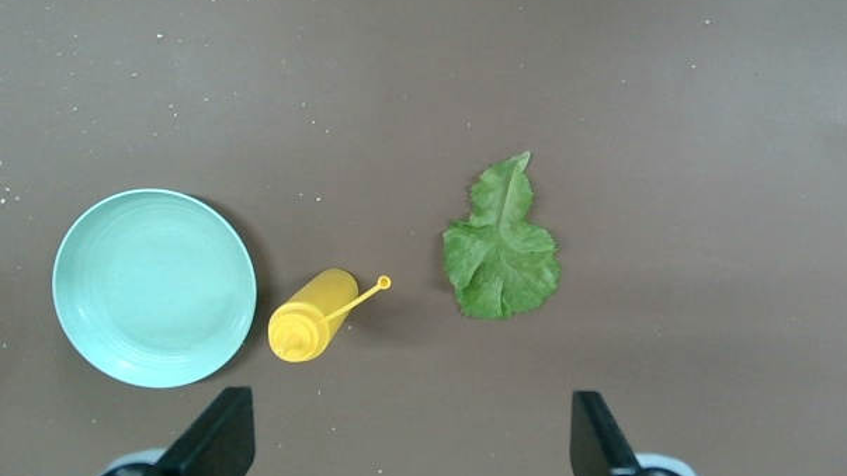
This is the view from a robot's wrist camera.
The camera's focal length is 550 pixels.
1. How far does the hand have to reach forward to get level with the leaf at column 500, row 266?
Around 0.366 m
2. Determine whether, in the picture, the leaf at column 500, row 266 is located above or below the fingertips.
Above
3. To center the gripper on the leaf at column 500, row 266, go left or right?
Right
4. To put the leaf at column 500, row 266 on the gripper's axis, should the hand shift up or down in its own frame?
Down
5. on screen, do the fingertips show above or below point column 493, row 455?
Above
